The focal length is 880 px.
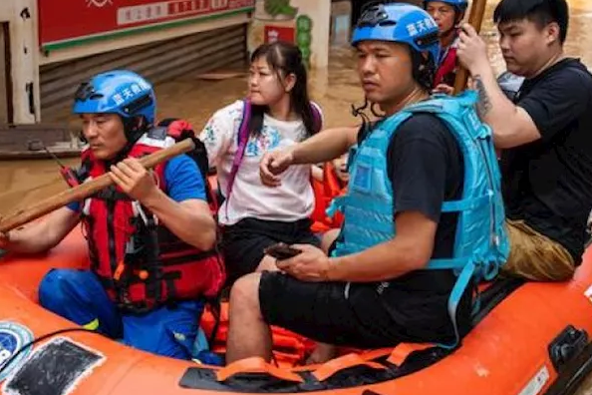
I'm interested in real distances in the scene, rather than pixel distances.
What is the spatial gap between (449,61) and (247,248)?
2.42 m

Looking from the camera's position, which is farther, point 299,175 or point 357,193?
point 299,175

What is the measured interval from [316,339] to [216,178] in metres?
1.45

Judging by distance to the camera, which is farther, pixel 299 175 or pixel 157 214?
pixel 299 175

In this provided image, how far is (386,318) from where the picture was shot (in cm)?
287

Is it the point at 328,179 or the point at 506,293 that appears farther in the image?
the point at 328,179

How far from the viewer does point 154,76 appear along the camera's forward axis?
9.81 meters

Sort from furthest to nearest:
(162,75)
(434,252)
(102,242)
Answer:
(162,75) > (102,242) > (434,252)

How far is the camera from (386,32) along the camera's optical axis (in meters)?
2.67

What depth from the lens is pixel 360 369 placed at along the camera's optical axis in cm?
286

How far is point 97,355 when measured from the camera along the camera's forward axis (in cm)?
277

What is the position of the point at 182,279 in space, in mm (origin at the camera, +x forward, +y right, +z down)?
(3360, -435, 315)

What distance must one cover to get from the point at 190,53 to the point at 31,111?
3.33 meters

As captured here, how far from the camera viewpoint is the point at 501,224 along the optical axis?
2.94 meters

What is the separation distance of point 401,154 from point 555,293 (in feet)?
4.84

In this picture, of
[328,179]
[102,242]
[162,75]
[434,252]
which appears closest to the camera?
[434,252]

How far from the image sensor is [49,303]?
3.30 metres

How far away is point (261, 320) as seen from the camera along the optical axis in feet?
10.0

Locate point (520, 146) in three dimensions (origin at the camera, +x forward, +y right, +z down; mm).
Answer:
(3598, 889, -206)

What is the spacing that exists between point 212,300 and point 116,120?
858mm

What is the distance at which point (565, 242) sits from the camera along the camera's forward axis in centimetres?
371

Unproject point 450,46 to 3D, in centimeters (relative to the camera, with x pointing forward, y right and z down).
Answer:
(568, 98, -96)

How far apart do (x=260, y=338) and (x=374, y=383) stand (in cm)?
46
